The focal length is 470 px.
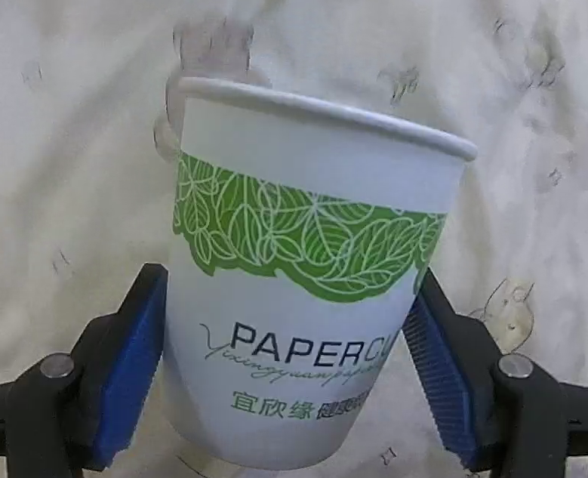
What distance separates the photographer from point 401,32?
21.0 cm

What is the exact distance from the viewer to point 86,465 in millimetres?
68

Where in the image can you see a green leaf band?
[312, 269]

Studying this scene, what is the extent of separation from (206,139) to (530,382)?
0.078m

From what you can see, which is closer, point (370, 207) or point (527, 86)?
point (370, 207)

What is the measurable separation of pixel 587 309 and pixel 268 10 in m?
0.246

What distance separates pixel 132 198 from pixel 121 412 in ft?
0.377

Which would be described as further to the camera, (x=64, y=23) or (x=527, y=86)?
(x=527, y=86)

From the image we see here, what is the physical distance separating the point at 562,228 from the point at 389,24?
0.499 ft

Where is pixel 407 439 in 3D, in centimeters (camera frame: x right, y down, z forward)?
(5.4, 9.9, 20.7)

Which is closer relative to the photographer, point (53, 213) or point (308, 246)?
point (308, 246)

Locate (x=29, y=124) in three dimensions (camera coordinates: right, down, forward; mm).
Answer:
(-110, -43, 166)

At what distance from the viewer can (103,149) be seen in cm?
17.7

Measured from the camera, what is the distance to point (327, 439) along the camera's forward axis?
11.0cm

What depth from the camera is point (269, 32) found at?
19.4 centimetres

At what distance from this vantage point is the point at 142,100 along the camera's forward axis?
7.07 inches

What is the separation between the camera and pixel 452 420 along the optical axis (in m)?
0.080

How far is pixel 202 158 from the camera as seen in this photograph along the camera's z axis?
0.092 m
